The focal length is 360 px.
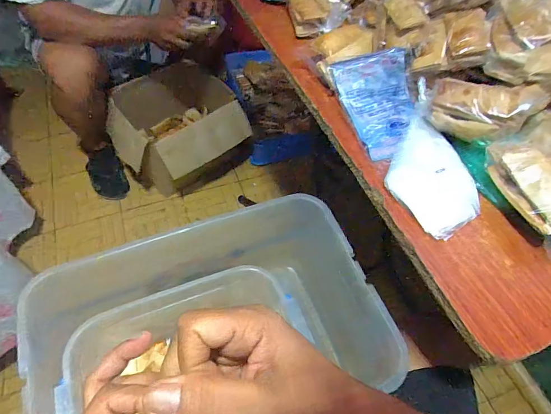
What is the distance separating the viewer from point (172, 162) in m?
1.078

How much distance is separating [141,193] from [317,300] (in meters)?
0.787

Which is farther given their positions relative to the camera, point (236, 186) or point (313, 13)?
point (236, 186)

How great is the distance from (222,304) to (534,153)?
19.61 inches

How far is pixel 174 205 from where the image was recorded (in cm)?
122.3

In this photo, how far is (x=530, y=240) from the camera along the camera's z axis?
0.371 metres

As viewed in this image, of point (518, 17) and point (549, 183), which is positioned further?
point (518, 17)

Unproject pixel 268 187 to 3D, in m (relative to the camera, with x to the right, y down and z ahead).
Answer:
(-0.024, -0.070, 1.260)

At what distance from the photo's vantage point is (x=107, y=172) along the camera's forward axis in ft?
4.029

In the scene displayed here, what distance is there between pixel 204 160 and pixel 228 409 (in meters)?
0.980

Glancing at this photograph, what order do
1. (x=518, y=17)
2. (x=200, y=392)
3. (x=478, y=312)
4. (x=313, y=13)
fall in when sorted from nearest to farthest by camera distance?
(x=200, y=392)
(x=478, y=312)
(x=518, y=17)
(x=313, y=13)

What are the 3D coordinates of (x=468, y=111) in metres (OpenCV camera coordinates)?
(0.217, -0.107, 0.405)

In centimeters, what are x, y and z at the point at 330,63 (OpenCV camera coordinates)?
(7.3, -19.1, 47.9)

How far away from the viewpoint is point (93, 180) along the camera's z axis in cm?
121.6

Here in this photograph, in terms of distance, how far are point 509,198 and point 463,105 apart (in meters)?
0.115

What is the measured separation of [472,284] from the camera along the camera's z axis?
13.90 inches

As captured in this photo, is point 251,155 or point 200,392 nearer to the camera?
point 200,392

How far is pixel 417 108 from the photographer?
456mm

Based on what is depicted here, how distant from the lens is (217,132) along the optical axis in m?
1.095

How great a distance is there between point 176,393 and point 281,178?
1.111m

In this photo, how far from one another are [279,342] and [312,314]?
0.583 metres

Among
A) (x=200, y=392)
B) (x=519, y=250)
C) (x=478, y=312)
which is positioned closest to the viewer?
(x=200, y=392)

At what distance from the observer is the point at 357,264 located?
1.862 ft
